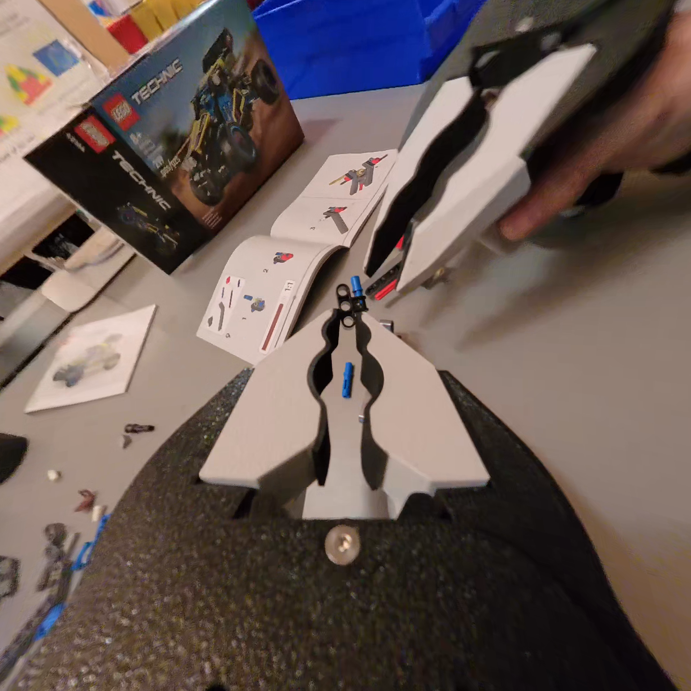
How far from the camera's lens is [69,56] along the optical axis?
30.5cm

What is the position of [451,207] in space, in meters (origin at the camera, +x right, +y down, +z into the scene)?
(0.043, -0.056, 0.118)

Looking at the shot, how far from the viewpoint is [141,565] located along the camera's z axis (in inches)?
1.98

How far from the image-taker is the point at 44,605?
0.180m

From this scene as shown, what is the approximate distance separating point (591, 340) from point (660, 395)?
0.036 meters

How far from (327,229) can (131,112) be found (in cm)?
19.8

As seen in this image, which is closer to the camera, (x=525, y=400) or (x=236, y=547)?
(x=236, y=547)

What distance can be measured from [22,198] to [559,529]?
469 mm

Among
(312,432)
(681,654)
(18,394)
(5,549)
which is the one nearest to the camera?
(312,432)

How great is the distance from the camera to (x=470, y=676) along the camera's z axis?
0.038 m

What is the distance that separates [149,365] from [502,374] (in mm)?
297

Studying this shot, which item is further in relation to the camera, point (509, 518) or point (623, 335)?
point (623, 335)

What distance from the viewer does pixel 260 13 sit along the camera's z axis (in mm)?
426

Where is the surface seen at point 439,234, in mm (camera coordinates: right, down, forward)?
(39, -47, 122)

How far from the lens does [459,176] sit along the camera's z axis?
11.9cm

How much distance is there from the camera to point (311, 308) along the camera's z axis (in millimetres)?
239

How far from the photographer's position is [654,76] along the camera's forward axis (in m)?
0.111
